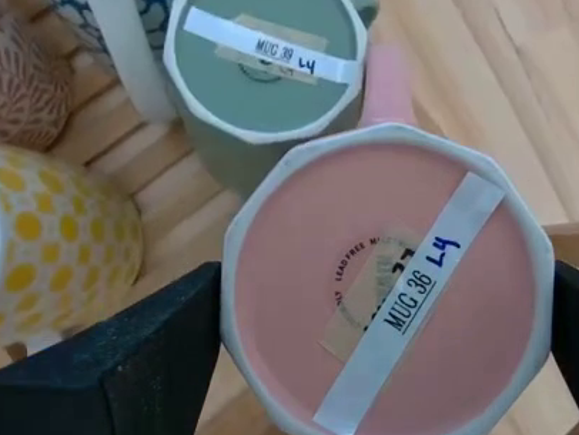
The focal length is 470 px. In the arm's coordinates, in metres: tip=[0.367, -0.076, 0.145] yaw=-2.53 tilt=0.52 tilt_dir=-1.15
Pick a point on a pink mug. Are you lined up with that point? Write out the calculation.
Pink mug: pixel (381, 283)
Going straight down, the gripper lands at: (388, 279)
Offset right in the image ≈ -0.004 m
Offset up in the image ≈ 0.000 m
Image right, in the arm's axes = (cos(yaw), sin(yaw)) = (cos(-2.53), sin(-2.53)) = (-0.819, -0.574)
Image up, in the arm's axes = (-sin(yaw), cos(yaw)) = (0.574, -0.819)
Move = offset right × image right + offset up × image up = -0.004 × (-0.819, -0.574) + 0.000 × (0.574, -0.819) = (0.003, 0.002) m
Target = tip + move = (0.367, -0.076) + (0.003, 0.002) = (0.370, -0.074) m
Distance to move = √(0.003² + 0.002²) = 0.004 m
Lined up (within 0.02 m)? 0.004 < 0.02, so yes
